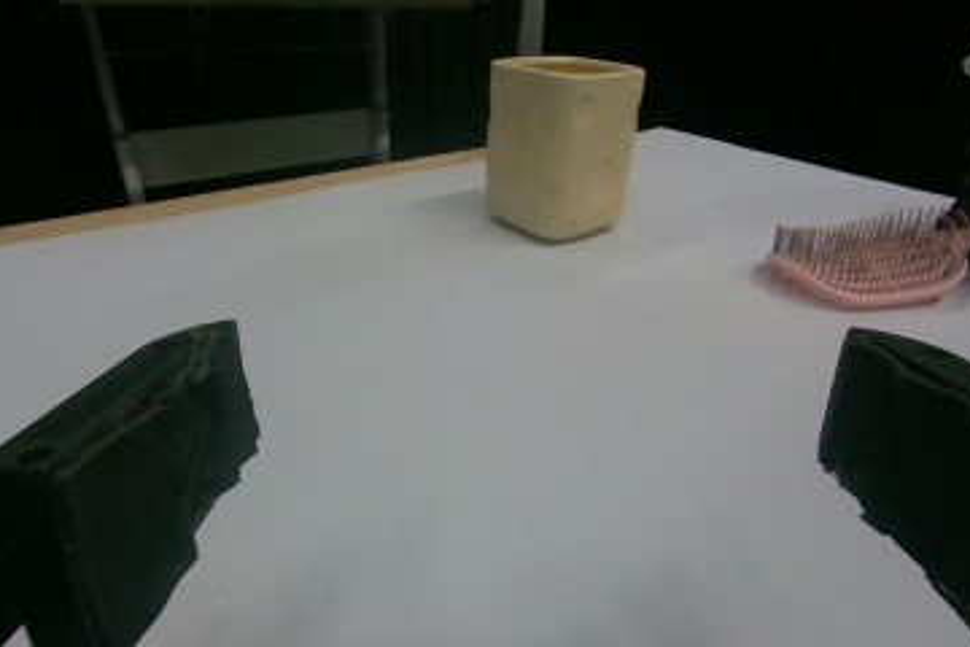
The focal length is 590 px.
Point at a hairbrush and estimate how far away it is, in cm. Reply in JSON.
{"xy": [882, 262], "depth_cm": 36.1}
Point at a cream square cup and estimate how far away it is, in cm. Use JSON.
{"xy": [564, 98], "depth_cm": 35.0}
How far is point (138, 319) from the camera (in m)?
0.30
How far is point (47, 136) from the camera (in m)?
1.46
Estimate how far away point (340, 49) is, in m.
1.84
